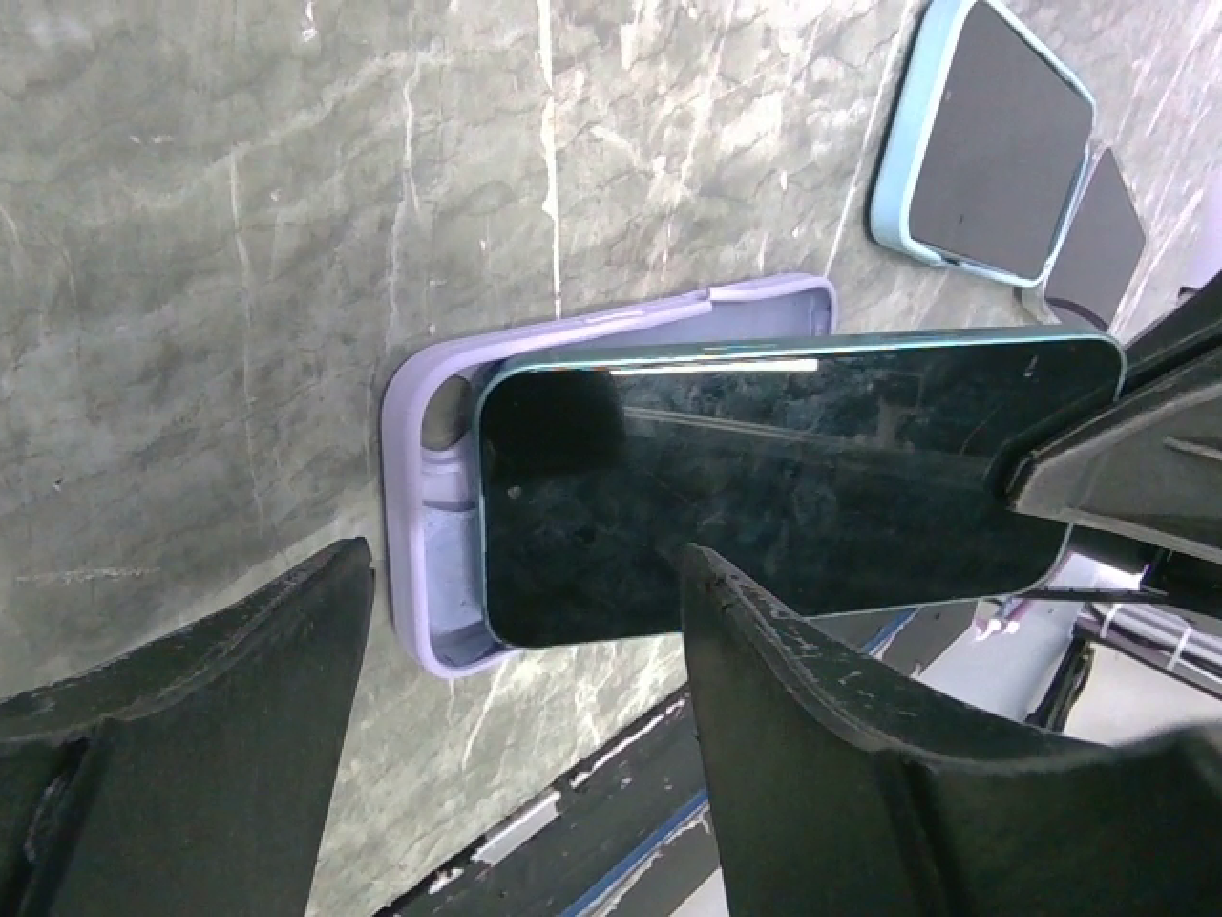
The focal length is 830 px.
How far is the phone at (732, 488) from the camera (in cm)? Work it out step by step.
Physical span ≈ 12.2 cm
Endpoints: (482, 502), (1008, 473)
Span in the image = √((1008 − 482)² + (502 − 473)²) = 527 px
Distance = focal length × physical span / span in the image = 830 × 12.2 / 527 = 19.2 cm
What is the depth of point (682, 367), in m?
0.17
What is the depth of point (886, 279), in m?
0.28
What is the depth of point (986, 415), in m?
0.18
